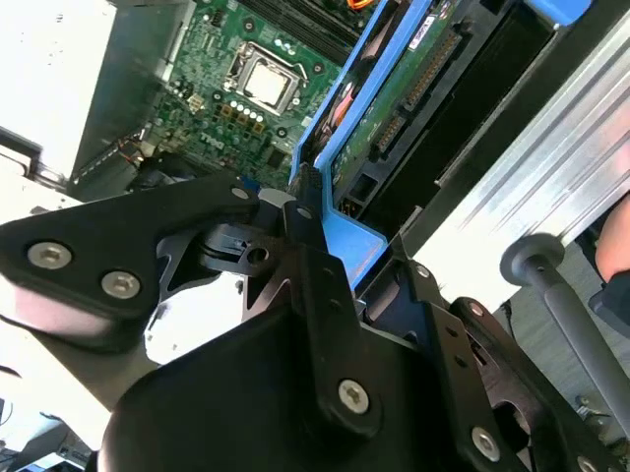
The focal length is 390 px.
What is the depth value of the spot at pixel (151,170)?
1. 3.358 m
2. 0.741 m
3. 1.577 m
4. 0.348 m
4.
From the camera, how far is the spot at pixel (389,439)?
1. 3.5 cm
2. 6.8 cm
2.
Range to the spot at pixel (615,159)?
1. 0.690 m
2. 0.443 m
2.
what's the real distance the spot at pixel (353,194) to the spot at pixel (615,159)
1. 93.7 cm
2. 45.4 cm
2.
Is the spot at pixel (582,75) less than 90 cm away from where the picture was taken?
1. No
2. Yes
2.
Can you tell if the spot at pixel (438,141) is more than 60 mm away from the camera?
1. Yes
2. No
1.
